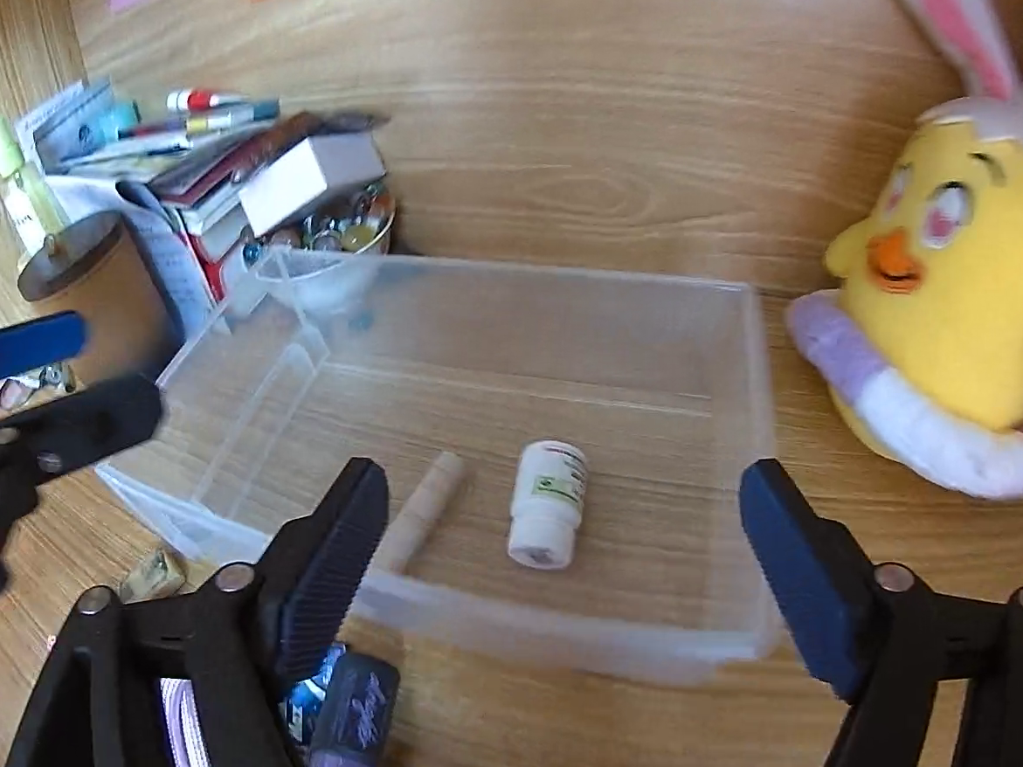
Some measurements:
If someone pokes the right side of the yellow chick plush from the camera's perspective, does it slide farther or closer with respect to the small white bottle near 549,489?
Closer

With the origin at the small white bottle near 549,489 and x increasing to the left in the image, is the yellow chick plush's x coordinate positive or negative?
Negative

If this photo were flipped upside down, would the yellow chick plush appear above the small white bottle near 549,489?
No

